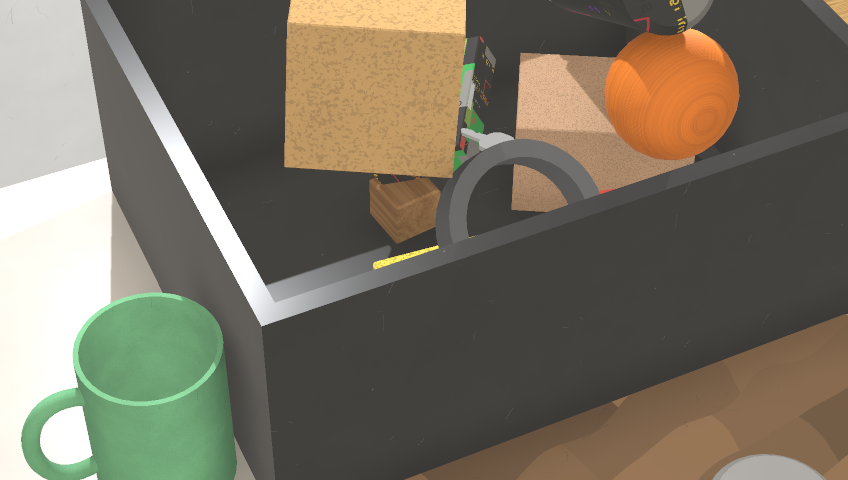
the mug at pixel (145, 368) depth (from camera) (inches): 39.3
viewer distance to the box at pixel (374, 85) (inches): 37.8
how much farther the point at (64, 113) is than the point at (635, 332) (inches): 13.4
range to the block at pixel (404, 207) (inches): 43.6
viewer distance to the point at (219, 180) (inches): 46.1
